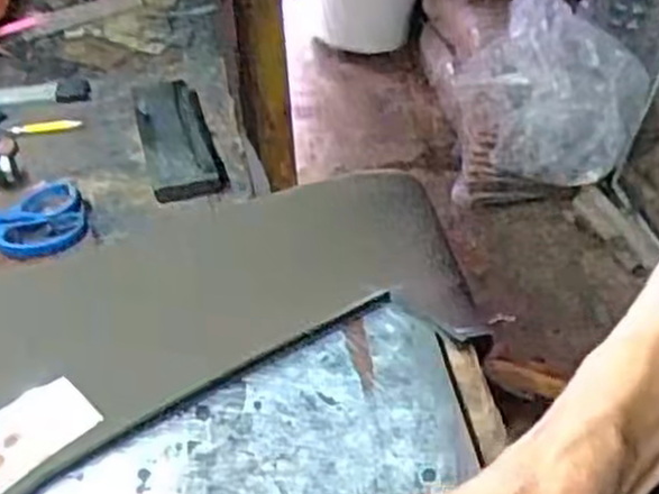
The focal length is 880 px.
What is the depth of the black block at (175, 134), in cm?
73.6
